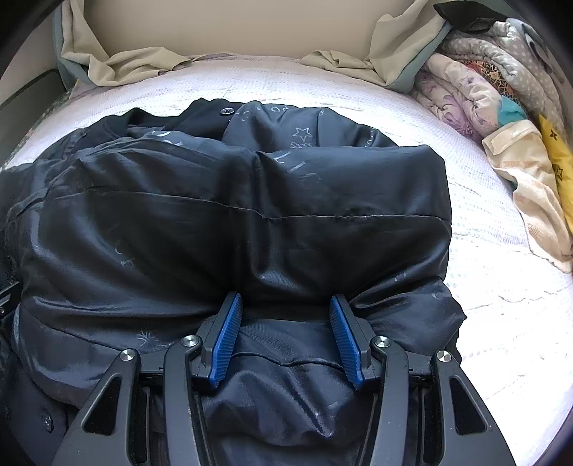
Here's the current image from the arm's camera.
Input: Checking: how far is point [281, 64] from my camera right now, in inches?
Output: The camera is 18.0 inches from point [281, 64].
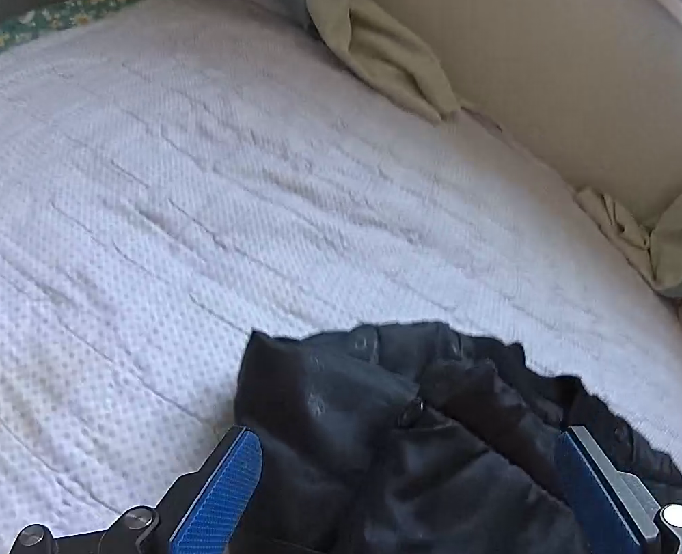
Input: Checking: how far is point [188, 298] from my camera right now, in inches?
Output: The camera is 10.7 inches from point [188, 298].
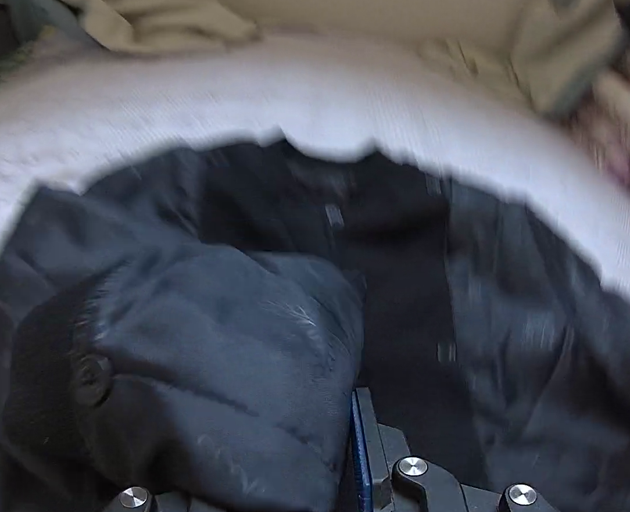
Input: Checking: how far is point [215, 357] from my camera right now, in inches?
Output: The camera is 3.4 inches from point [215, 357].
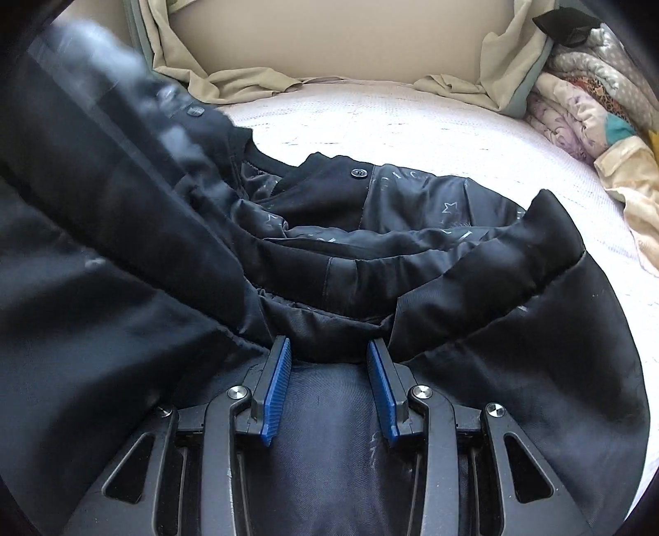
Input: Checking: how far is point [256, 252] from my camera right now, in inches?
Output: The camera is 5.0 inches from point [256, 252].
